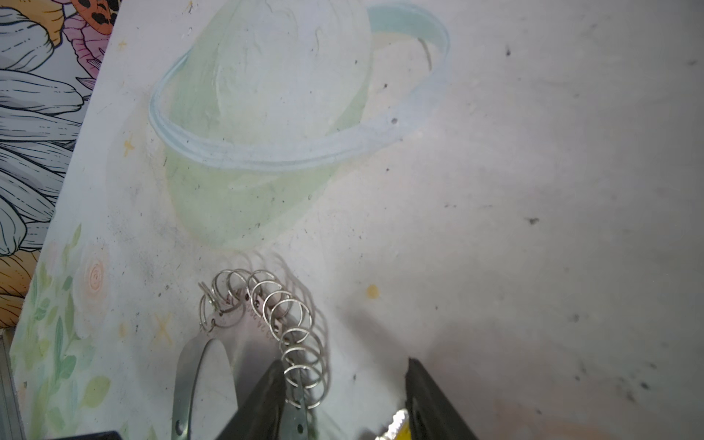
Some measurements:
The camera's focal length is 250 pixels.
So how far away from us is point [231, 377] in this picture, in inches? approximately 6.1in
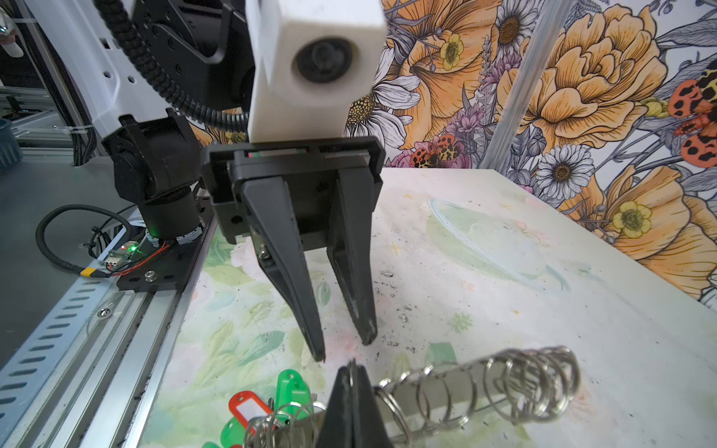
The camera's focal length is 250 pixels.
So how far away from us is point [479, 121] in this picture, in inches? approximately 28.1in
